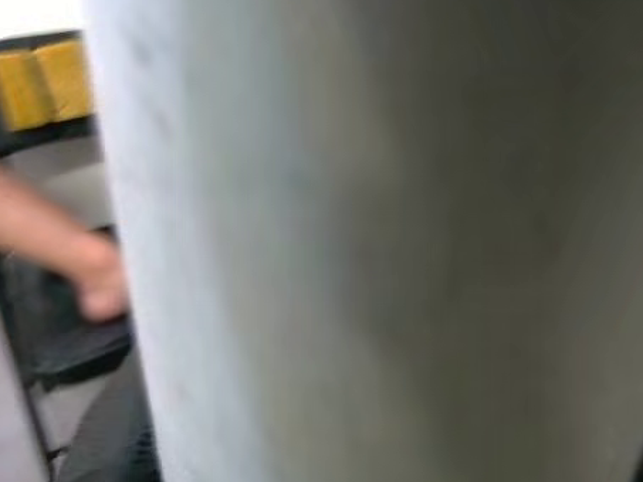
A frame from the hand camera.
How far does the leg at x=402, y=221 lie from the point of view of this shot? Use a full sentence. Along the camera's viewing axis, the leg at x=402, y=221 is 5.2cm out.
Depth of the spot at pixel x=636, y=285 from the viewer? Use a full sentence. Measured from the camera, the spot at pixel x=636, y=285 is 5.9cm away.
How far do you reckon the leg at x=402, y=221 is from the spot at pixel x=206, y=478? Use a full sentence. The segment joining the leg at x=402, y=221 and the spot at pixel x=206, y=478 has a length of 3.9cm.
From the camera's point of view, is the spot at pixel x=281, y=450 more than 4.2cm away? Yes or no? yes
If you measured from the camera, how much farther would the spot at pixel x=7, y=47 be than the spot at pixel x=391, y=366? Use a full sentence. The depth of the spot at pixel x=7, y=47 exceeds that of the spot at pixel x=391, y=366 by 70.5cm.
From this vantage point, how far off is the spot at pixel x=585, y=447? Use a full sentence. From the viewpoint of this photo, the spot at pixel x=585, y=447 is 6.4cm away.
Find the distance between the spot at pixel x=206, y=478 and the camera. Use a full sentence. From the lens, the spot at pixel x=206, y=478 is about 6.7cm away.
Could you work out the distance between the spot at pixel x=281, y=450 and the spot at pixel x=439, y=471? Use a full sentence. The 3D distance between the spot at pixel x=281, y=450 and the spot at pixel x=439, y=471 comes to 1.7cm.
